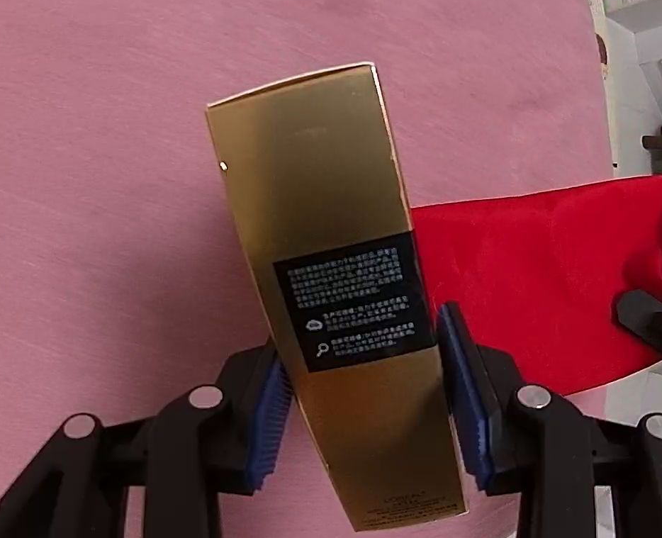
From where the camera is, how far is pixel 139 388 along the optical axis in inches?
8.50

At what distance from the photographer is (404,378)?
0.320 feet

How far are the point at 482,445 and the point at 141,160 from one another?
20.0cm

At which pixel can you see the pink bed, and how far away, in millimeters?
[85,18], 179 millimeters

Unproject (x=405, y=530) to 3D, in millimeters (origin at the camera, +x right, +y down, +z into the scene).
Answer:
(51, 202, 287)

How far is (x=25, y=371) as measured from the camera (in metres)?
0.190

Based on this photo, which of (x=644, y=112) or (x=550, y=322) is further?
(x=644, y=112)

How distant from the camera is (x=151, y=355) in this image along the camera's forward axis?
0.712ft

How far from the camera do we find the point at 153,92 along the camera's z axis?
20.1 cm

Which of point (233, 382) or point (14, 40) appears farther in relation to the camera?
point (14, 40)

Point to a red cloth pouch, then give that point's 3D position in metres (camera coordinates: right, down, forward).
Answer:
(546, 280), at (0.079, 0.006, 0.148)

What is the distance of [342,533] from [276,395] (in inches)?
9.24

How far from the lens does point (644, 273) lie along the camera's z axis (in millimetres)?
147

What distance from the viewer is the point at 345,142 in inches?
3.21

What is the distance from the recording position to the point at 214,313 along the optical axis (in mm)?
227

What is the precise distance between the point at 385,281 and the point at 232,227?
0.151m

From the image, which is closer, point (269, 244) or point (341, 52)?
point (269, 244)

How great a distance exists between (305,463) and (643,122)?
62.93 inches

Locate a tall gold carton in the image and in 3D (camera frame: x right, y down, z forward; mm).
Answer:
[324, 244], at (-1, -5, 88)

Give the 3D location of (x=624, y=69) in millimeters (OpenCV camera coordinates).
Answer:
(1004, -659, 1131)
